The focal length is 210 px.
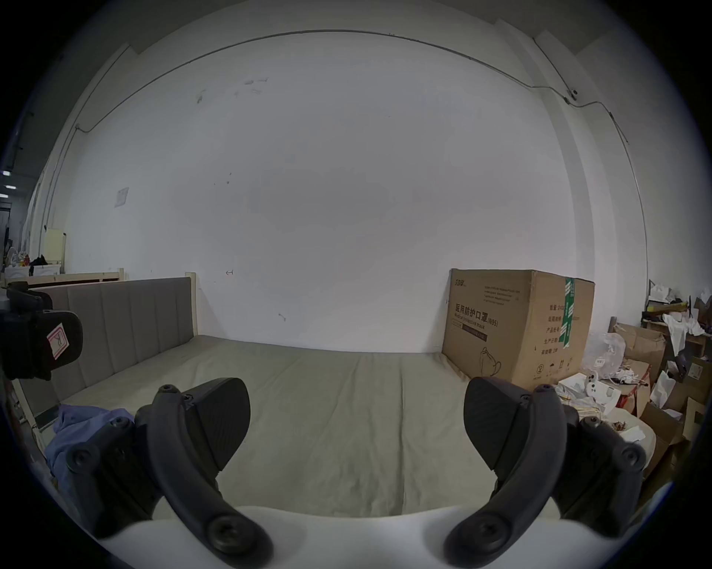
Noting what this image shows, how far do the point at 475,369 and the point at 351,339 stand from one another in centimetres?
64.3

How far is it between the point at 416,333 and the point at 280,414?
83.8 cm

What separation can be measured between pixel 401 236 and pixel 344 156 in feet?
1.83

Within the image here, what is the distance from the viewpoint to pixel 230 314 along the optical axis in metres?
1.07

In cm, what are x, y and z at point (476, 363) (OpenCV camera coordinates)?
(52.4, 34.4, 78.1)

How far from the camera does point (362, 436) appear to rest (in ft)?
1.52

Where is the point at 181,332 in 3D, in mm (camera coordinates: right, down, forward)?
(-960, 260, 882)

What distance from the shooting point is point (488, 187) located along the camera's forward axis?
1.09 m

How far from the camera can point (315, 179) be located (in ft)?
3.42

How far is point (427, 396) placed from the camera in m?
0.67

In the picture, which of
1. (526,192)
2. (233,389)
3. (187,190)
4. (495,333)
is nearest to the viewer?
(233,389)

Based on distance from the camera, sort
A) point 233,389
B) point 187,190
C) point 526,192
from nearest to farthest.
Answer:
point 233,389 → point 187,190 → point 526,192

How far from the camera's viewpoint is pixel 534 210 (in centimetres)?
110.9

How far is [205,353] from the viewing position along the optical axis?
2.673 ft

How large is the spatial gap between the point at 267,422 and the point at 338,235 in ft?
2.92

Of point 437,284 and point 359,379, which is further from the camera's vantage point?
point 437,284

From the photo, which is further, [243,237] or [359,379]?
[243,237]

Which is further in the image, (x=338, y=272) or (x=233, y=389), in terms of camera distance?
(x=338, y=272)

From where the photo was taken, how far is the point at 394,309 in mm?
1114

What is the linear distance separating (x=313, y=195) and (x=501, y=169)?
1267mm

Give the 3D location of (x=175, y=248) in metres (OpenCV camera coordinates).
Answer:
(-1.154, -0.235, 1.016)

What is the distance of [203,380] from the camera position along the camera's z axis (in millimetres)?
587

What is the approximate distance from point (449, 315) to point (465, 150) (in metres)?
1.05
